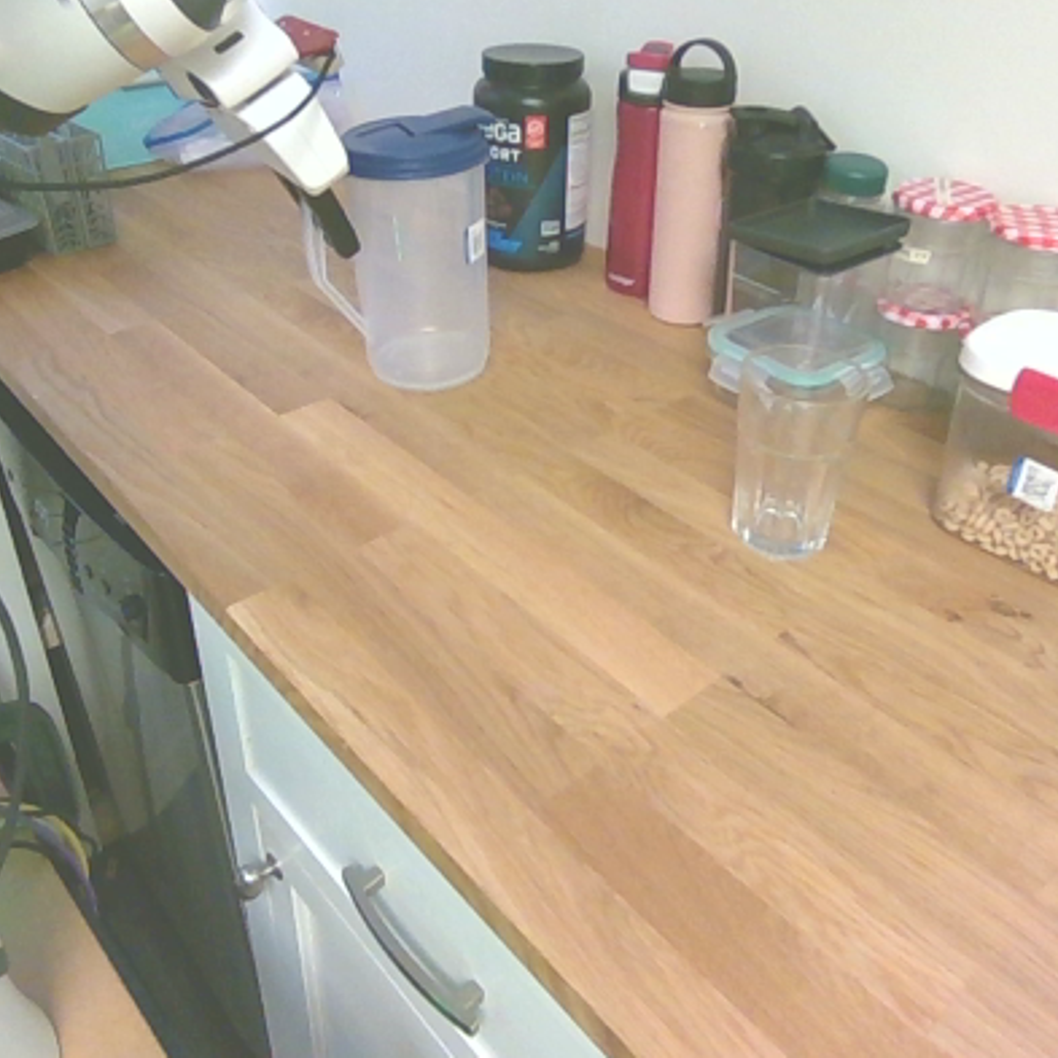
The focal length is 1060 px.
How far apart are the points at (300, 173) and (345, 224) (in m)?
0.128
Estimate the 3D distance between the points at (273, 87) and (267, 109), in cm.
1.7
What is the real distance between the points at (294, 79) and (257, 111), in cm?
3.4
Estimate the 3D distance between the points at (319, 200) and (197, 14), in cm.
22.0
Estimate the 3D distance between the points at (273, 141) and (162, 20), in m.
0.115
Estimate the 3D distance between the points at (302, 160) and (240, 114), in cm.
4.9
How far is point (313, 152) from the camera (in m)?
0.719
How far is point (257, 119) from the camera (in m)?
0.699
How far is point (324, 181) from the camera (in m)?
0.732
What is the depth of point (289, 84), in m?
0.705
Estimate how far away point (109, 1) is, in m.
0.592
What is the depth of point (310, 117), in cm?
71.0
